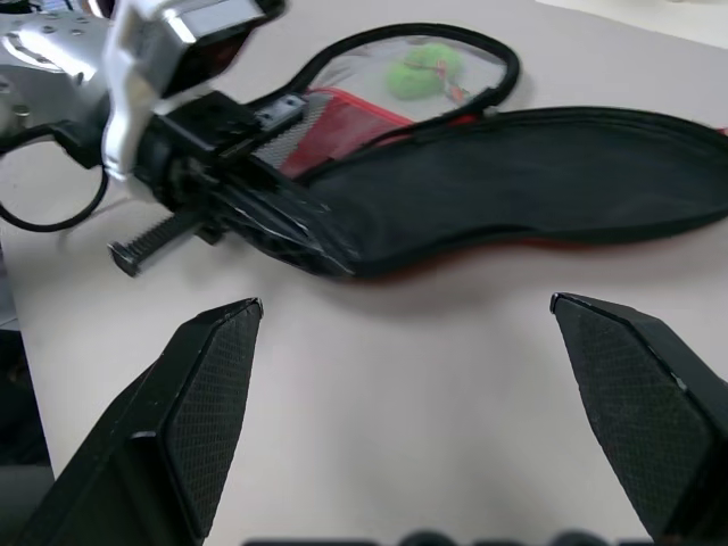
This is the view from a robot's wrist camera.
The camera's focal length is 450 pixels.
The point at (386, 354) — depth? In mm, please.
215
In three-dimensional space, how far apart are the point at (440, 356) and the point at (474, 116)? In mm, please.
204
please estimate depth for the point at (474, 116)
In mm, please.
333
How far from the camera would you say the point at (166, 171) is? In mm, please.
205
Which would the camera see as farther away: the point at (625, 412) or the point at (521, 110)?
point at (521, 110)
